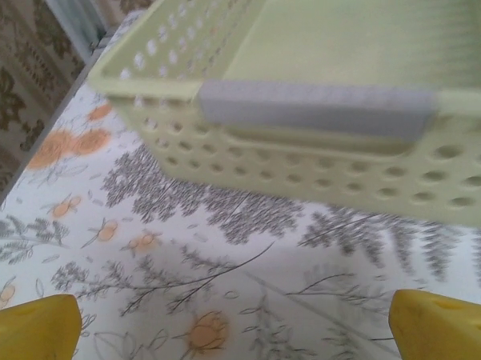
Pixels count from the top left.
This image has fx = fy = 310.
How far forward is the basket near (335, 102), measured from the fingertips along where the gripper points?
4 centimetres
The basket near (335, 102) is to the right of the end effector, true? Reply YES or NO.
YES
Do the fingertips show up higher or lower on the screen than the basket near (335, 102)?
lower
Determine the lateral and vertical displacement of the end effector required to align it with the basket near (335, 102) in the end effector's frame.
right: 3 centimetres and up: 5 centimetres
